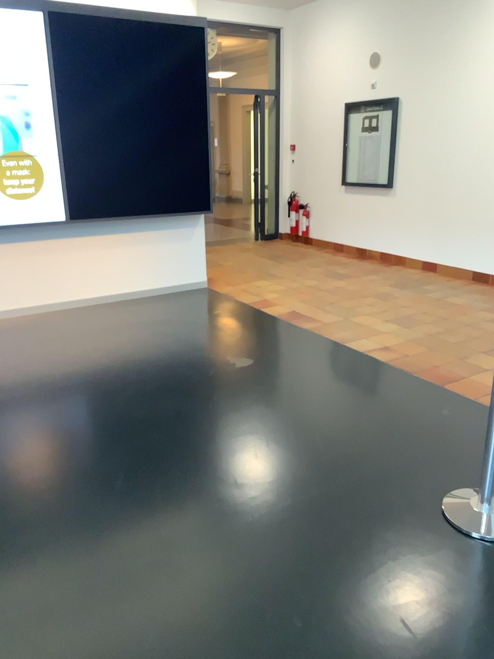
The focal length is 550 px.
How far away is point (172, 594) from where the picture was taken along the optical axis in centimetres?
197

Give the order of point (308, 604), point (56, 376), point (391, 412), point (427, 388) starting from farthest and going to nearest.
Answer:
point (56, 376)
point (427, 388)
point (391, 412)
point (308, 604)

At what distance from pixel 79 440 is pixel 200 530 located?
3.41ft

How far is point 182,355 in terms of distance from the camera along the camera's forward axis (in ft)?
13.7

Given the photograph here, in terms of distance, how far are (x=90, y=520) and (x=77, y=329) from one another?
265 centimetres

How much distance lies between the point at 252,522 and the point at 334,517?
354mm

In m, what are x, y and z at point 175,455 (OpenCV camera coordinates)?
(-0.37, 0.69, 2.86)

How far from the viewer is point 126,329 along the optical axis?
15.6 ft

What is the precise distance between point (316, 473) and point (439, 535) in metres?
0.64

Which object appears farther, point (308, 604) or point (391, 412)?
point (391, 412)

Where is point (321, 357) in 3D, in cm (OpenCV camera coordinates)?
(57, 27, 414)

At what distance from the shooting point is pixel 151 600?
1.95m

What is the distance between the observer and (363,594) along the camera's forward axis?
1.95m

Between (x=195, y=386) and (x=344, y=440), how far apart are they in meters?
1.12

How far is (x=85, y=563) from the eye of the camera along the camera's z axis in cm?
212

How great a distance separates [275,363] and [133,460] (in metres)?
1.52

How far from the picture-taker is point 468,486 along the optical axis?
2.60 m

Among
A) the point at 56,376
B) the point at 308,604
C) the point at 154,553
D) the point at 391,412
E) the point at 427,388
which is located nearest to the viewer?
the point at 308,604

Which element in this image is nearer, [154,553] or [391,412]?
[154,553]

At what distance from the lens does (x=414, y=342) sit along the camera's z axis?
4453mm

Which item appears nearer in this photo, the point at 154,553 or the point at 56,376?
the point at 154,553

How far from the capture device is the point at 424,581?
201 centimetres

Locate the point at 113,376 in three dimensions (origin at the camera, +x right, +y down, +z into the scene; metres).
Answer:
(-0.93, 0.37, 3.85)
